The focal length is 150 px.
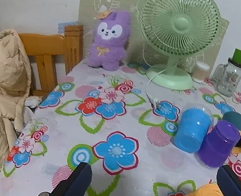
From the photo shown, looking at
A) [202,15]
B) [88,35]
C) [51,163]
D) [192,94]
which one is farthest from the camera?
[88,35]

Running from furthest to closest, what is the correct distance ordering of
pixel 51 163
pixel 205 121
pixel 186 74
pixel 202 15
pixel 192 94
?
pixel 186 74 > pixel 192 94 > pixel 202 15 > pixel 205 121 > pixel 51 163

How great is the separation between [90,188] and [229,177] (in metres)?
0.199

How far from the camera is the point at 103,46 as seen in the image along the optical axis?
50.7 cm

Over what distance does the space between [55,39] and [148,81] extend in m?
0.419

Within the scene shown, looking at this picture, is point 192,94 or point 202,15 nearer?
point 202,15

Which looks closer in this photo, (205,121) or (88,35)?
(205,121)

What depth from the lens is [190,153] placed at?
0.266m

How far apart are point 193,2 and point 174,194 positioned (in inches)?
16.41

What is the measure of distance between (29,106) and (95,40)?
0.396m

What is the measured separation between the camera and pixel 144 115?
357mm

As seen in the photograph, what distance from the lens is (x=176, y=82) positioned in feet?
1.564

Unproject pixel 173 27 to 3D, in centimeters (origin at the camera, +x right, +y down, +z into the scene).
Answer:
(12.1, -18.1, 34.1)

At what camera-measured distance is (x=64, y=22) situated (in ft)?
1.867

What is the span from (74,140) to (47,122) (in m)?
0.087

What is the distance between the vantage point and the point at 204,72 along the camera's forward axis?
20.36 inches

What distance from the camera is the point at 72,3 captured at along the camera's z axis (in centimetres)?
52.3

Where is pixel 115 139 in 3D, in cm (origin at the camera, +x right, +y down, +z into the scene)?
(-1.1, 8.0, 29.1)

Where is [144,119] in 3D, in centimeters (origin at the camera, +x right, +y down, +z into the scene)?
(5.5, 4.8, 34.3)

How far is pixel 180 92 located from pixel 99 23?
37.3cm

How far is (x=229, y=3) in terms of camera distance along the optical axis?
41.0 centimetres

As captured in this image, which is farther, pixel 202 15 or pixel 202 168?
pixel 202 15

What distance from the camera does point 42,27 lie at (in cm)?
58.5
